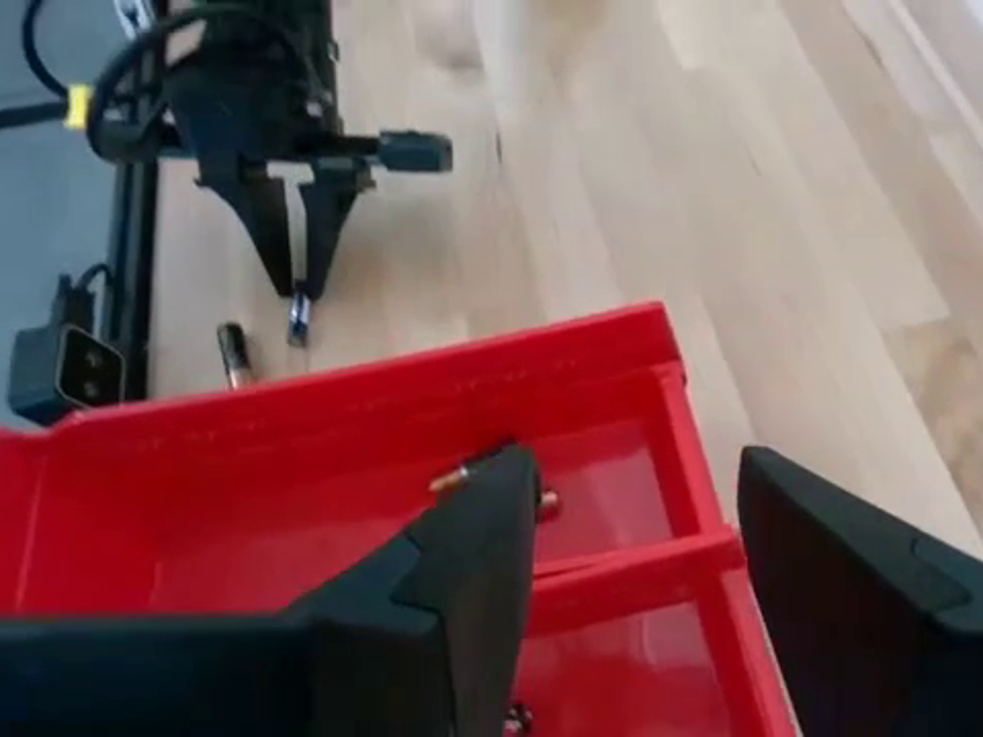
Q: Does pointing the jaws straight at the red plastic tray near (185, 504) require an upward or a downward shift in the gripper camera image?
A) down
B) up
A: A
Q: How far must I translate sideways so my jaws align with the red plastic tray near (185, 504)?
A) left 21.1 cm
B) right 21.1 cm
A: A
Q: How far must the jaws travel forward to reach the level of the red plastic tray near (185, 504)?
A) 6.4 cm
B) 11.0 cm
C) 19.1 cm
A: C
